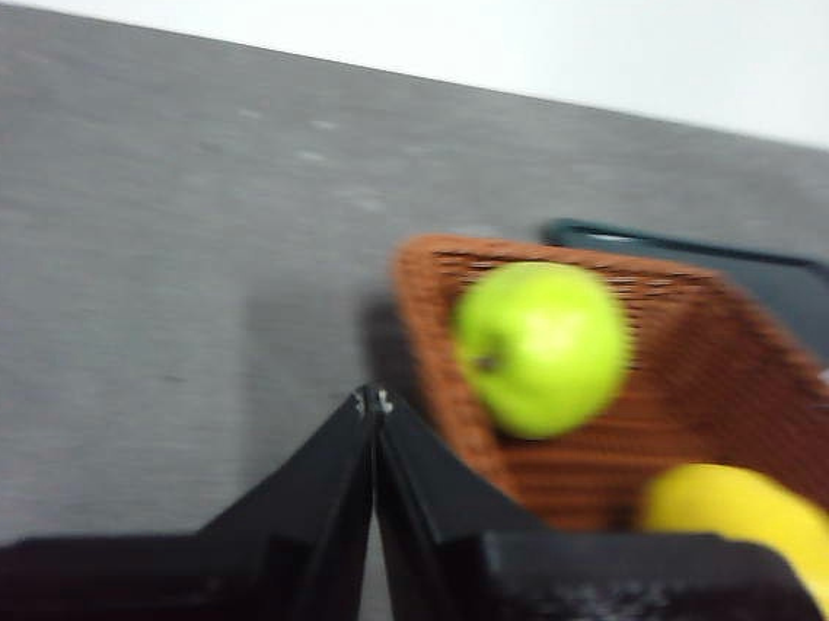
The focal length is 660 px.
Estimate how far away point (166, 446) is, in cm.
25.9
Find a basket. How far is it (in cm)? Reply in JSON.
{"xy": [713, 376], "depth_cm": 33.3}
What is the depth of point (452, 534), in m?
0.079
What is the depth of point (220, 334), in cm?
31.8
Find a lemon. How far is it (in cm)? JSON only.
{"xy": [740, 510], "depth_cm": 21.5}
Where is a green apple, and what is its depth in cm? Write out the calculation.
Location: (541, 346)
Opposite edges: (495, 266), (592, 417)
Size in the image = √((592 − 495)² + (417 − 266)²) = 179 px
Actual size ≈ 7.2 cm
Distance = focal length × actual size ÷ size in the image = 660 × 7.2 ÷ 179 = 26.5 cm
